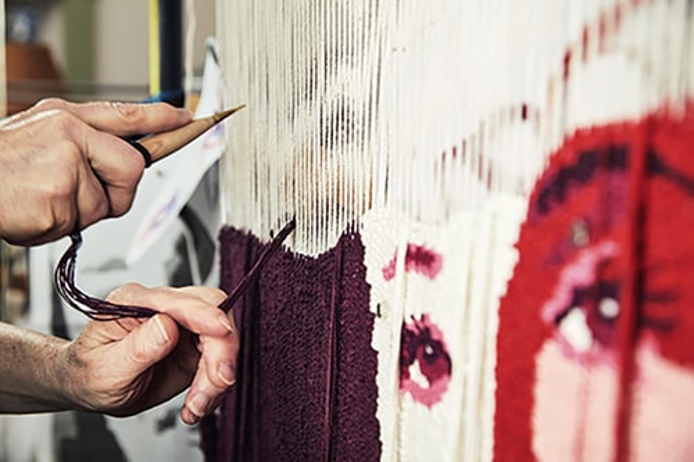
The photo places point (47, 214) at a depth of 31.6 inches.
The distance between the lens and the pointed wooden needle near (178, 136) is 33.6 inches.
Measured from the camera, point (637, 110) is 22.8 inches away.
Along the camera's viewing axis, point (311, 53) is 34.8 inches out.
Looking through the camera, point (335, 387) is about 33.9 inches away.
